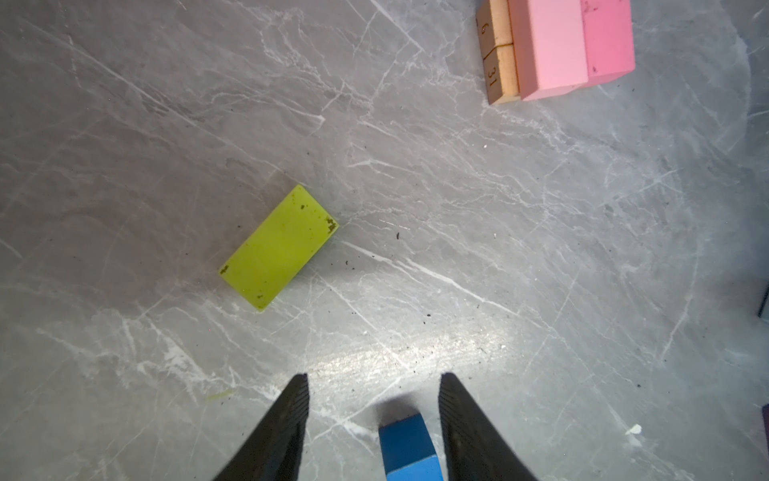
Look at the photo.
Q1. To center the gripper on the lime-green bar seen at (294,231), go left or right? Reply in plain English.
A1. With the gripper as reference, the lime-green bar seen at (294,231) sits to the left.

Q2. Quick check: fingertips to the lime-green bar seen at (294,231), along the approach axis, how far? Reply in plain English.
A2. Moving straight along its axis, the tool tip reaches the level of the lime-green bar seen at (294,231) after 6.7 cm.

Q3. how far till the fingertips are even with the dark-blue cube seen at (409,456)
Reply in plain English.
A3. Ignoring sideways offset, the dark-blue cube seen at (409,456) is ahead of the fingertips along the tool axis by 2.2 cm.

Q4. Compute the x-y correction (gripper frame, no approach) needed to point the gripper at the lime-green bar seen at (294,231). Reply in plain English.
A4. In the gripper's frame, pointing the fingers straight at the lime-green bar seen at (294,231) calls for a shift of 4.1 cm left and 2.6 cm up.

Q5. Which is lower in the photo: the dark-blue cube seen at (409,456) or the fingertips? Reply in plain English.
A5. The dark-blue cube seen at (409,456) is lower in the photo.

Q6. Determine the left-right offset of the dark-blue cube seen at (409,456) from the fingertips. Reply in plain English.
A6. In the left-right direction, the dark-blue cube seen at (409,456) is displaced from the claw by 2.1 cm right.

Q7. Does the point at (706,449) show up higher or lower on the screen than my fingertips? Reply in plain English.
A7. In the 2D image, the point at (706,449) appears lower than the fingertips.

